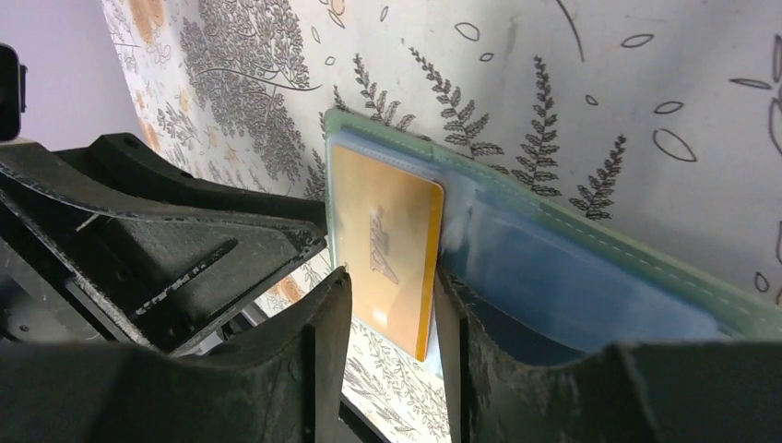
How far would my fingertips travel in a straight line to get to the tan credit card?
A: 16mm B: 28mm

B: 28mm

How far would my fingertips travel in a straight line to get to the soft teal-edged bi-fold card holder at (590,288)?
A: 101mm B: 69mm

B: 69mm

